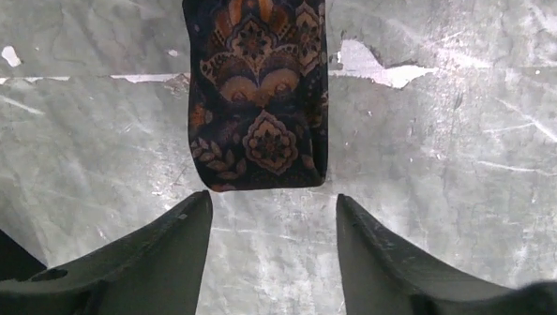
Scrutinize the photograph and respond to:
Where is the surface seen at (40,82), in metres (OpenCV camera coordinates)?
(-0.089, -0.028, 0.154)

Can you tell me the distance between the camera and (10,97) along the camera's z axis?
0.157 meters

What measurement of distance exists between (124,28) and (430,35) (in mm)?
107

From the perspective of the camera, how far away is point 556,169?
0.506 feet

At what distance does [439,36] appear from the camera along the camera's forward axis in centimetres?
13.7

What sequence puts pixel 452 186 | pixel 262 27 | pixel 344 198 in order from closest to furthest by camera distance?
1. pixel 262 27
2. pixel 344 198
3. pixel 452 186

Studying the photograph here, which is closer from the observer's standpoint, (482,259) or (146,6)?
(146,6)

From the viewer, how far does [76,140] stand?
163mm

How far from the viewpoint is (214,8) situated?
11.3 centimetres

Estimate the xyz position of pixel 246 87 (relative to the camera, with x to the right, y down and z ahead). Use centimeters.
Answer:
(-0.9, -2.0, 11.8)

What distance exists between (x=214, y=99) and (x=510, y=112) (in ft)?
0.354

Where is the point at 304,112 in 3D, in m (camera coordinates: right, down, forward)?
(0.008, -0.013, 0.120)

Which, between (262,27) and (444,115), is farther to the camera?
(444,115)

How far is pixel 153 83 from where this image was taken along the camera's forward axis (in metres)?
0.151

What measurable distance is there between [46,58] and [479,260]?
0.633ft

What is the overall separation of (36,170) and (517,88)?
0.191 meters

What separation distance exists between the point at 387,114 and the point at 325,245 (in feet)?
0.208

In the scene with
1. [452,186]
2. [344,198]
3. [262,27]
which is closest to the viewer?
[262,27]

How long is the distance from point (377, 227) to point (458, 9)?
0.264 ft

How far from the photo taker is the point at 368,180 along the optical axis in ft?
0.530

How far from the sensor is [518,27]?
13.4cm

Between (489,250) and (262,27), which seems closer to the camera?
(262,27)

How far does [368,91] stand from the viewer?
147mm
